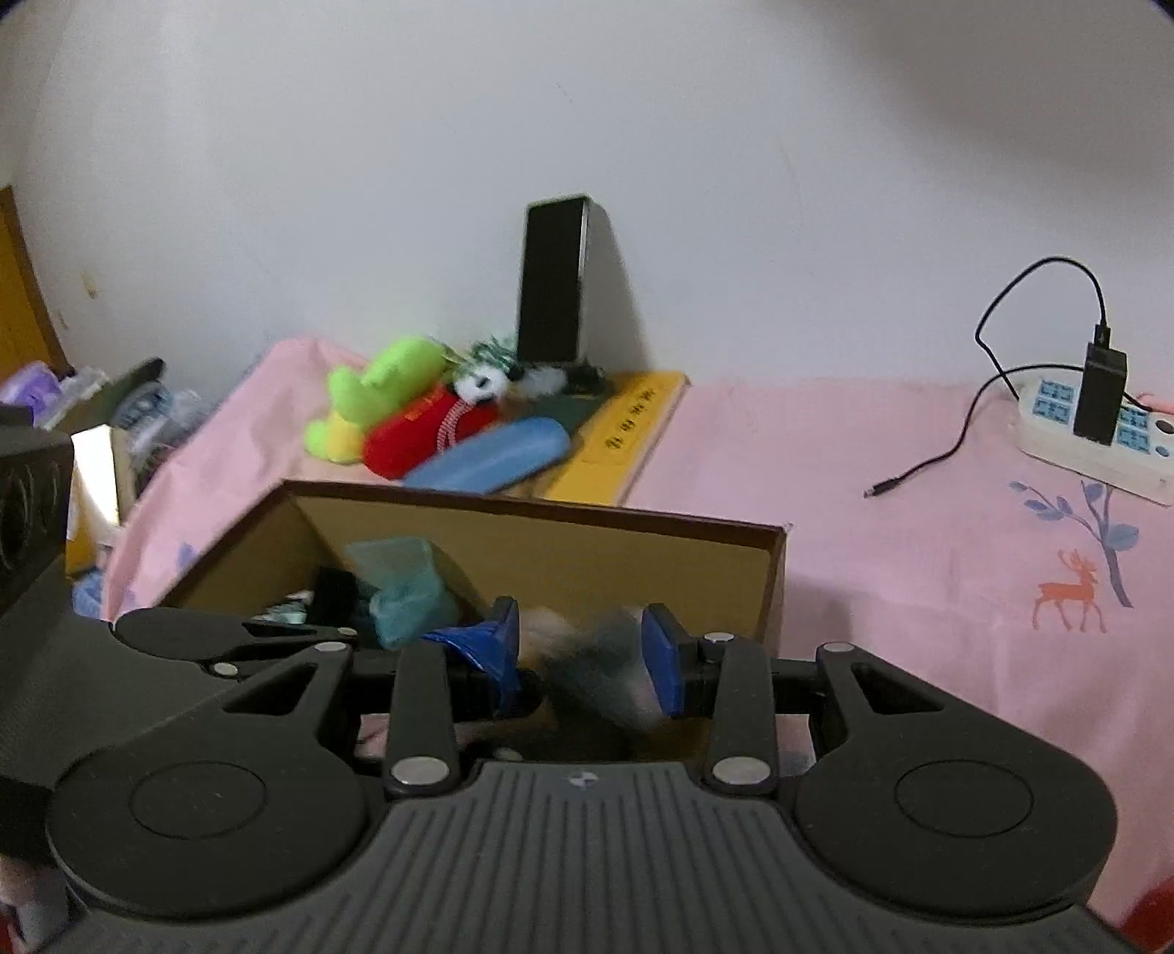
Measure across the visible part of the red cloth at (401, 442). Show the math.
Real span ≈ 12.1 cm
Edge pixels: (365, 464), (467, 403)
Apparent span = √((467 - 365)² + (464 - 403)²) = 119 px
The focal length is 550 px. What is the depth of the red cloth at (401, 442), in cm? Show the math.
Distance = focal length · real span / apparent span = 550 · 12.1 / 119 = 55.9 cm
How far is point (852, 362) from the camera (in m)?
0.46
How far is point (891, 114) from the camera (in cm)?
31.7
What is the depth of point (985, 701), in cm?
20.5
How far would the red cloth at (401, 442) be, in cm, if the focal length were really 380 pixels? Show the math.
Distance = focal length · real span / apparent span = 380 · 12.1 / 119 = 38.6 cm
